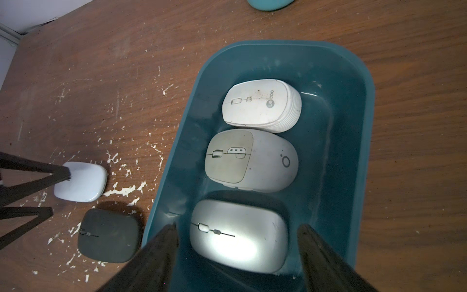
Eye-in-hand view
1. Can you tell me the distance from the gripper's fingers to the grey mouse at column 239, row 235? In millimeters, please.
Something like 76 mm.
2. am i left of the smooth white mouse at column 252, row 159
Yes
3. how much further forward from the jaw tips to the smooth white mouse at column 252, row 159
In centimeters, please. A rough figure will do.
About 8 cm.
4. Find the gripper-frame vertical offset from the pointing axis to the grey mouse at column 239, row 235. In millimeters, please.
It's 62 mm down in the gripper's frame.
